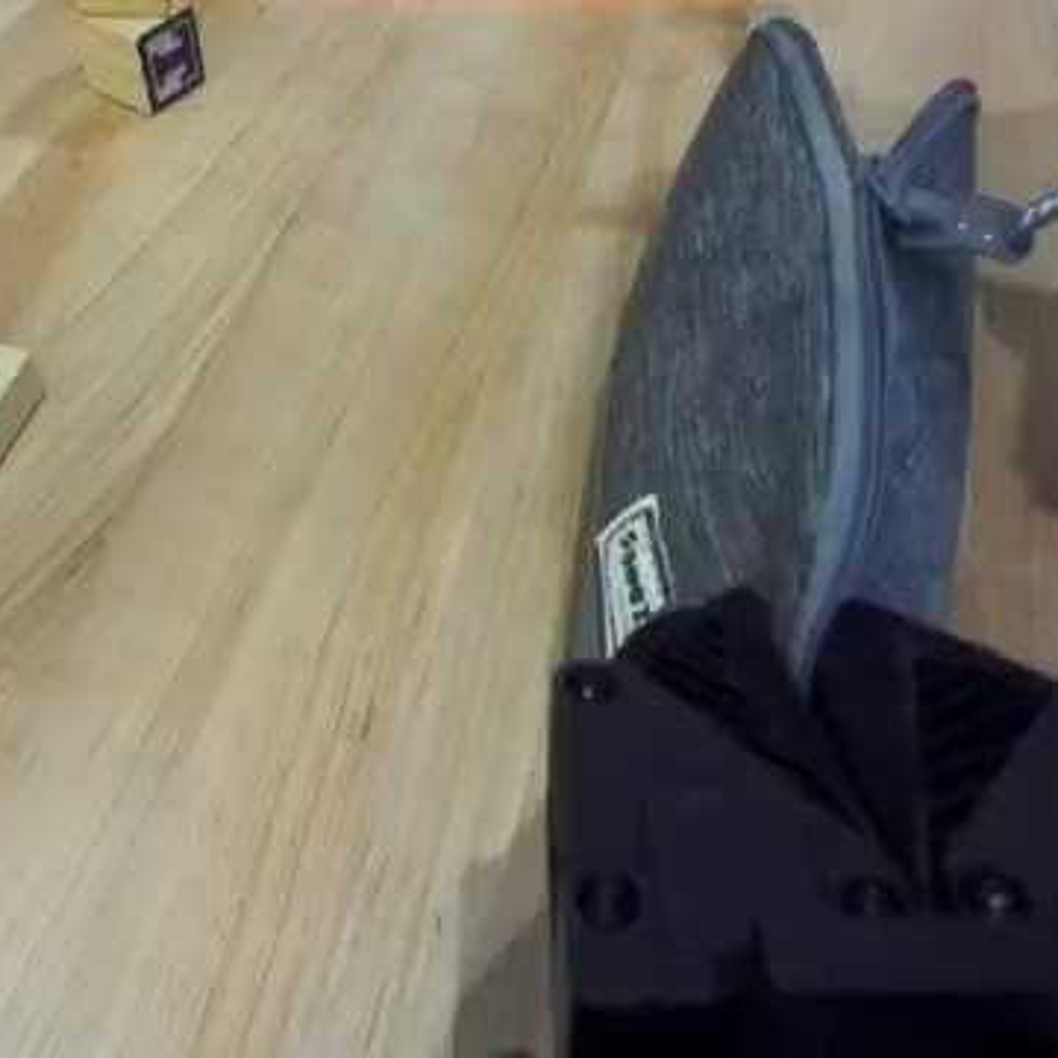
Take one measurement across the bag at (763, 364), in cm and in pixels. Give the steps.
True size ≈ 9.2 cm
Edges: (628, 308), (966, 450)
Size in the image = sqrt((966 - 628)^2 + (450 - 308)^2) = 367 px
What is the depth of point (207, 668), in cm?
25.9
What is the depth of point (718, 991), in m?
0.094
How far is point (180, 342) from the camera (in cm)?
32.2
